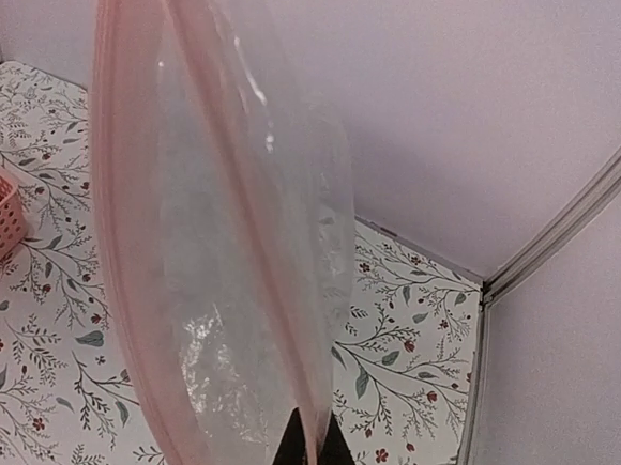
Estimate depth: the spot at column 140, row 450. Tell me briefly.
Roughly 28.7 centimeters.
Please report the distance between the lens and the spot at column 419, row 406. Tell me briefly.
40.0 centimeters or so.
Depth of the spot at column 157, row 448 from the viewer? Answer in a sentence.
Its depth is about 29.4 centimeters.
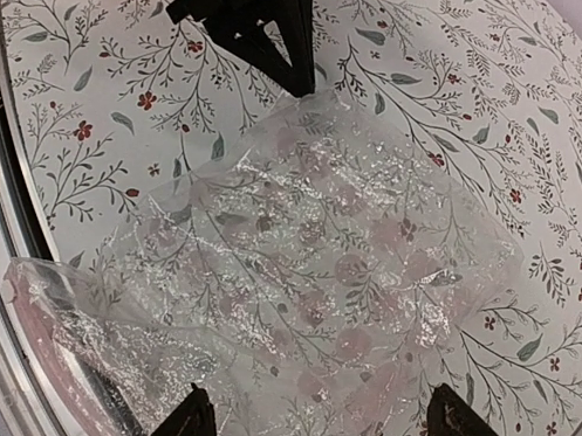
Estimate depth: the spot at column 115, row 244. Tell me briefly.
Roughly 28.8 centimeters.
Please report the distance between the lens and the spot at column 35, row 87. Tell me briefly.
32.0 centimeters or so.
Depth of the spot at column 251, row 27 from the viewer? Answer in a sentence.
Its depth is about 24.5 centimeters.
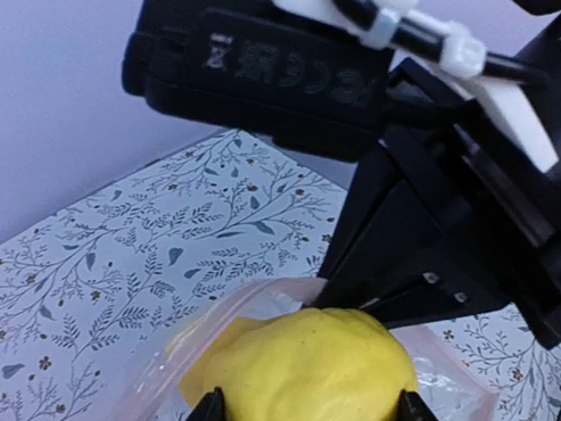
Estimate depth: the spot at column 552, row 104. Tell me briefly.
Roughly 8.2 centimeters.
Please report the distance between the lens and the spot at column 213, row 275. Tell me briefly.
47.5 centimeters or so.
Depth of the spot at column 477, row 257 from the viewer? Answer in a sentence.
Its depth is about 9.2 centimeters.
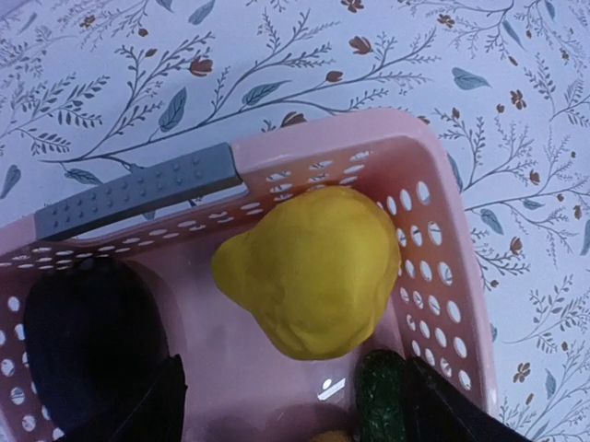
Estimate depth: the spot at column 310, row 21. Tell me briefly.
Roughly 18.7 centimeters.
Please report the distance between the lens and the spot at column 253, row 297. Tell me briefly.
11.8 centimeters or so.
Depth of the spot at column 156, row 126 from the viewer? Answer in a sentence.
Its depth is about 17.8 centimeters.
